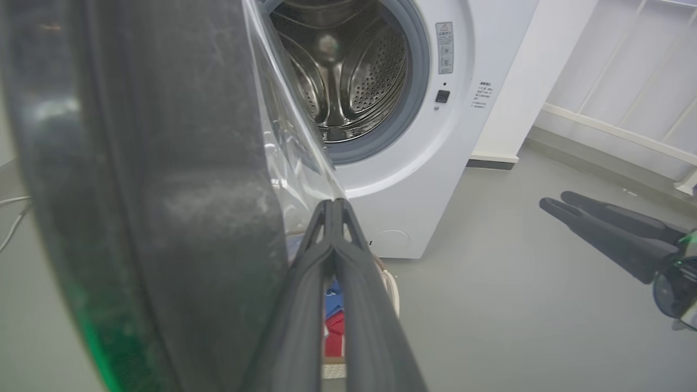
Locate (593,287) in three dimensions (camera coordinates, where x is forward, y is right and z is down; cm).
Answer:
(79.4, 76.6, 30.3)

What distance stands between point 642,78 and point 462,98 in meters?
1.551

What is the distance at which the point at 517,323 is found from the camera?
672 millimetres

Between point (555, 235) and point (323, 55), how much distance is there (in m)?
1.029

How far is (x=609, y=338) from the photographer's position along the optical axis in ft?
2.165

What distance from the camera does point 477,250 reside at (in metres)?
0.866

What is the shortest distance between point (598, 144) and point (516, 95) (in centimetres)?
82.9

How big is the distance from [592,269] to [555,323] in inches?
12.75

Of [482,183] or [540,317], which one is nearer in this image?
[540,317]

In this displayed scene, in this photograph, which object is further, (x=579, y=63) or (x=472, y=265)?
(x=579, y=63)

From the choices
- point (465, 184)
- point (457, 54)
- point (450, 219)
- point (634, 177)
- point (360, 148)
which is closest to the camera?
point (457, 54)

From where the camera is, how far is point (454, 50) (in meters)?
0.445

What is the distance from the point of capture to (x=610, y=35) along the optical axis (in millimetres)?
1258

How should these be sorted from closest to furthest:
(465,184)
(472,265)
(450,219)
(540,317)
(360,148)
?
(360,148) < (540,317) < (472,265) < (450,219) < (465,184)

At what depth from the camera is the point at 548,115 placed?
158.3 centimetres

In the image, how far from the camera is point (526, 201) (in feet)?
3.690

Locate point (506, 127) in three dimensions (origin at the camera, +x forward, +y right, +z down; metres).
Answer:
(1.196, 0.725, -0.282)

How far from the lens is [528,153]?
1.535 metres

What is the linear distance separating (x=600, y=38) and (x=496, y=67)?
1.450 metres

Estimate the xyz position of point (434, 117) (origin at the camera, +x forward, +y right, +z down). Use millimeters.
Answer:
(517, 170, -139)

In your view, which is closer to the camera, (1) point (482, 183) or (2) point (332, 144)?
(2) point (332, 144)

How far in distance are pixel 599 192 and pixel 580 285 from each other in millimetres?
767

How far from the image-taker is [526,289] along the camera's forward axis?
0.762 meters
